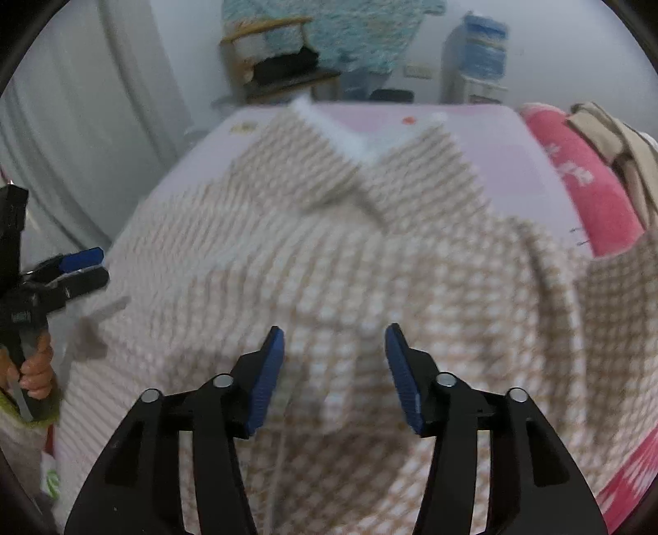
From the look of it, the point at (x=327, y=395) is 120 mm from the camera.
Checking the point at (x=298, y=409) against the point at (x=279, y=279), the one with less depth is the point at (x=298, y=409).
From where the picture was taken, the point at (x=347, y=119) is about 354 mm away.
From where the picture was taken, the point at (x=531, y=294) is about 128 mm away.
The point at (x=327, y=395) and the point at (x=347, y=119) are 387 mm apart.
The segment joining the point at (x=174, y=226) and the point at (x=298, y=409) has a length of 203 mm.
